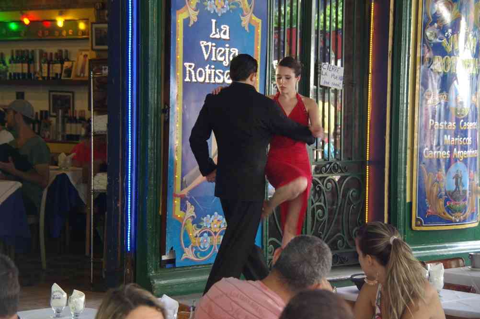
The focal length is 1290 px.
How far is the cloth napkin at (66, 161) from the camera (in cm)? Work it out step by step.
Edge pixels: (57, 161), (72, 161)
Actual span ≈ 12.9 cm
Apparent span = 72 - 57 = 15 px
Depth = focal length · actual span / apparent span = 1290 · 12.9 / 15 = 1109.4 cm
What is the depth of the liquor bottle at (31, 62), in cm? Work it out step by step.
Edge pixels: (31, 50), (30, 78)
Actual span ≈ 29.2 cm
Apparent span = √((31 - 30)² + (78 - 50)²) = 28 px
Depth = focal length · actual span / apparent span = 1290 · 29.2 / 28 = 1345.3 cm
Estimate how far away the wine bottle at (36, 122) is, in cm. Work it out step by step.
Edge pixels: (37, 112), (36, 133)
Actual span ≈ 22.1 cm
Apparent span = √((37 - 36)² + (133 - 112)²) = 21 px
Depth = focal length · actual span / apparent span = 1290 · 22.1 / 21 = 1357.6 cm
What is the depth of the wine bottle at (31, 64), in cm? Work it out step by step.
Edge pixels: (32, 50), (31, 79)
Actual span ≈ 30.3 cm
Apparent span = √((32 - 31)² + (79 - 50)²) = 29 px
Depth = focal length · actual span / apparent span = 1290 · 30.3 / 29 = 1347.8 cm
